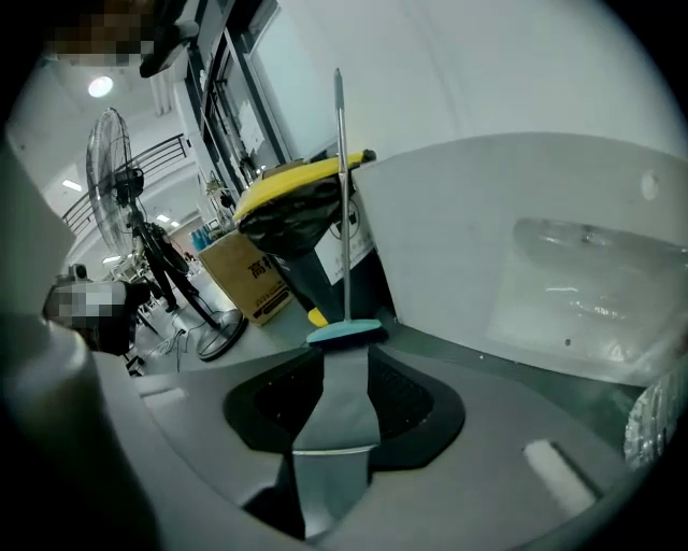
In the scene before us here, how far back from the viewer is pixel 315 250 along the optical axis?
0.38m

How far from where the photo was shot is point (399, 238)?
33.5 cm

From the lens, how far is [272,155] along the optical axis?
3.719 ft

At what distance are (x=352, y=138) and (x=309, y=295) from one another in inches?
20.58

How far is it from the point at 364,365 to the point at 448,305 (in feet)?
0.99

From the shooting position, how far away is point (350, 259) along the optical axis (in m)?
0.47

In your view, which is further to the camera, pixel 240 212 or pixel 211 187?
pixel 211 187

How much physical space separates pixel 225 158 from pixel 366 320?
127.05 inches

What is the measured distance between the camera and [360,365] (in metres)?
0.46

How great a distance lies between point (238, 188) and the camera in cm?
224.8

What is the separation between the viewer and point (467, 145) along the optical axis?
0.509ft

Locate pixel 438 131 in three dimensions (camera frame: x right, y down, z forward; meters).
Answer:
(0.230, -0.344, 0.293)

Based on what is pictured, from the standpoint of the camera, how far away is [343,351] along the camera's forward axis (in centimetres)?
52.8

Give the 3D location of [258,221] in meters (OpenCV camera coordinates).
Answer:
(-0.188, -0.110, 0.324)

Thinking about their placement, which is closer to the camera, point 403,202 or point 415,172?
point 415,172

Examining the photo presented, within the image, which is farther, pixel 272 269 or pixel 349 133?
pixel 272 269

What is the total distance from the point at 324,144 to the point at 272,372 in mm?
1216

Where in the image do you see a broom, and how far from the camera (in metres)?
[344,328], 0.492 metres
